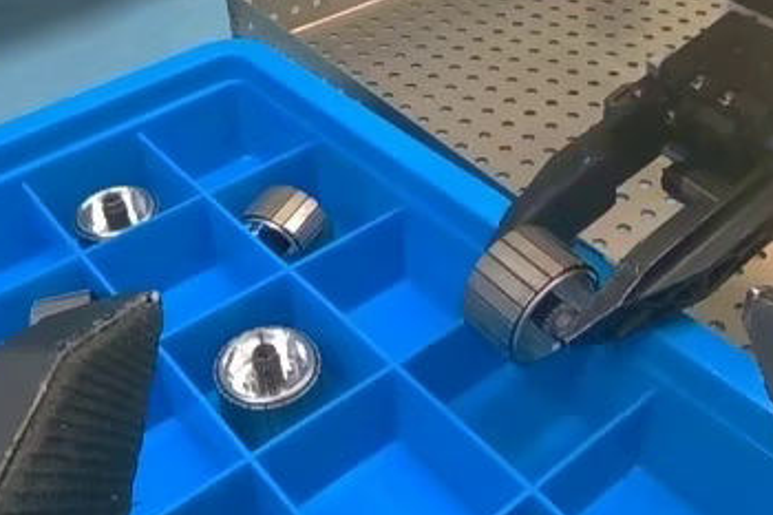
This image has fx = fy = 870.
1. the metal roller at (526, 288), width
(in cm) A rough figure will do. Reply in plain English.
Approximately 3 centimetres.
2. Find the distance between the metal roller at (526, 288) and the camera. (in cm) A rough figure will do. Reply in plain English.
The camera is 24 centimetres from the metal roller at (526, 288).
